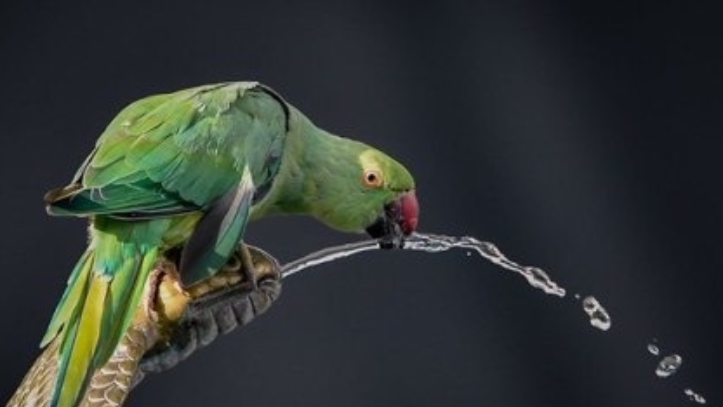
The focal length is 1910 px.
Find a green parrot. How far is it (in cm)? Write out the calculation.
Location: (202, 204)
Endpoints: (42, 340), (355, 141)
Size in the image = sqrt((355 - 42)^2 + (340 - 141)^2) = 371 px
True size: about 22.0 cm
Depth = focal length * true size / size in the image = 1910 * 22.0 / 371 = 113.3 cm
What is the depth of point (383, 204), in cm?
127.5
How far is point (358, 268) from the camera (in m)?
1.688
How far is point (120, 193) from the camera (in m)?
1.090
